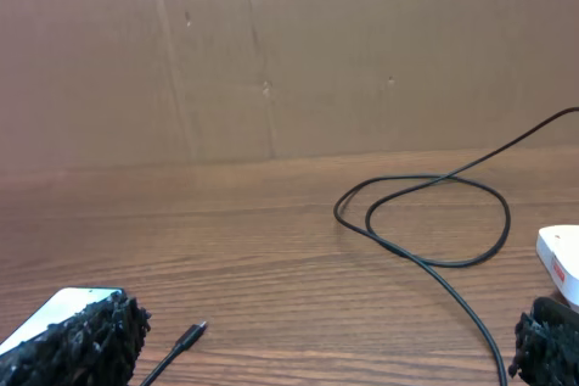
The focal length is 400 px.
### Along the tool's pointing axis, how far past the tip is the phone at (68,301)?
8.0 inches.

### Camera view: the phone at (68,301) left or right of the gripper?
Left.

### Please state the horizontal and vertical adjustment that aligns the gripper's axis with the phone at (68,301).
Left by 9.7 inches, down by 7.3 inches.

